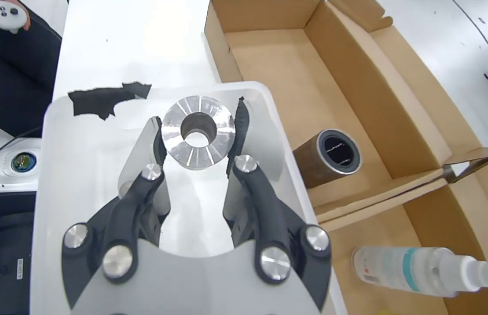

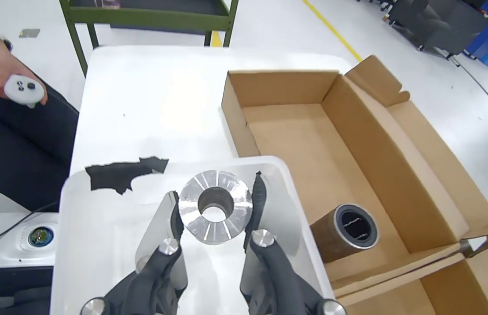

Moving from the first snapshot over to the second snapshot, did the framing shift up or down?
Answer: up
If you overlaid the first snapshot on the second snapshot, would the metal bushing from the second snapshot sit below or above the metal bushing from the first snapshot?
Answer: below
